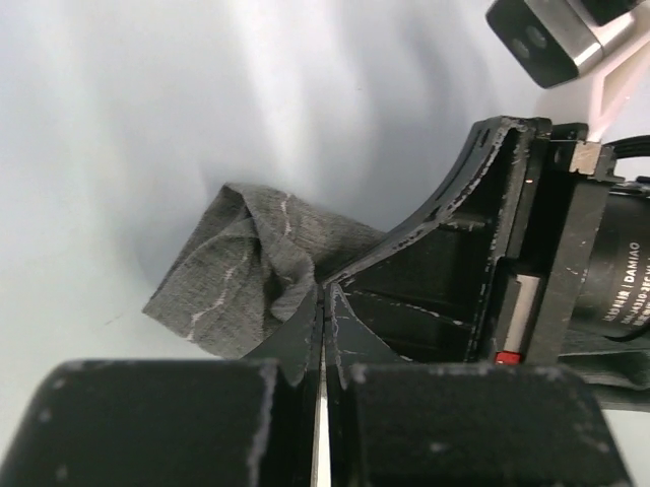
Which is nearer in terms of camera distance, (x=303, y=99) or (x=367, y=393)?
(x=367, y=393)

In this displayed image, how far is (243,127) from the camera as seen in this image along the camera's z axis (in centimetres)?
19.4

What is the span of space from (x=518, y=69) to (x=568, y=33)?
13.0 cm

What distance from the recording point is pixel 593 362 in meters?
0.165

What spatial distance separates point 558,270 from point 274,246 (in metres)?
0.117

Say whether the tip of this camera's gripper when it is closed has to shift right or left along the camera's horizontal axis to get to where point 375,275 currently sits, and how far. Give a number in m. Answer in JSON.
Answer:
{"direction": "right", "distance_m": 0.023}

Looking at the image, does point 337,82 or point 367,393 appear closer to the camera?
point 367,393

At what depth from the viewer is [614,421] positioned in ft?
0.882

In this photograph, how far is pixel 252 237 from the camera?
0.193 metres

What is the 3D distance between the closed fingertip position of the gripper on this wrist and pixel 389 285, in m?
0.029

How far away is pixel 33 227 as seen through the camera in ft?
0.556

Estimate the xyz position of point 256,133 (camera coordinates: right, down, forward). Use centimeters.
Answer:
(-3.2, -5.3, 19.6)

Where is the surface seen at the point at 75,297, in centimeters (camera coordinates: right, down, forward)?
(-10.8, 2.5, 17.5)

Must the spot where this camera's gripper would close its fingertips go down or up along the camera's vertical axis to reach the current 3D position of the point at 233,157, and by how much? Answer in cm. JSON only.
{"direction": "up", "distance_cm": 5.8}

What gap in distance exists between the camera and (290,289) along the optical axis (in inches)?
7.66

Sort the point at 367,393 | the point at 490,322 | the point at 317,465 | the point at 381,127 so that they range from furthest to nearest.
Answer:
the point at 381,127 → the point at 490,322 → the point at 317,465 → the point at 367,393

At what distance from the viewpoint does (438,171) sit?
22.4 cm

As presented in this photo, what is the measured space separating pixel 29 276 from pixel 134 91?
9.2 cm

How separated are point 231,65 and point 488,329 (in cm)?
16.3

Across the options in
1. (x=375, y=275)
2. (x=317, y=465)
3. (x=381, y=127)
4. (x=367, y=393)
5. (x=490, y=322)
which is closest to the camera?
(x=367, y=393)

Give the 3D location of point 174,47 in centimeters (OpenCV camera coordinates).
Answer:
(-6.8, -8.9, 18.3)

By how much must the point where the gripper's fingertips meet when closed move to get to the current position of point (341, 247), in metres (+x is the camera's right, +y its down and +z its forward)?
(0.012, -0.015, 0.057)

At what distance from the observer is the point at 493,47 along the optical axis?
9.20 inches

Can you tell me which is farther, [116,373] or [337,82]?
[337,82]

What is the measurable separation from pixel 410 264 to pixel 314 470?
0.094 metres

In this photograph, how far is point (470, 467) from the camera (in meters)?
0.030

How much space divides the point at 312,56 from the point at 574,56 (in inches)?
4.80
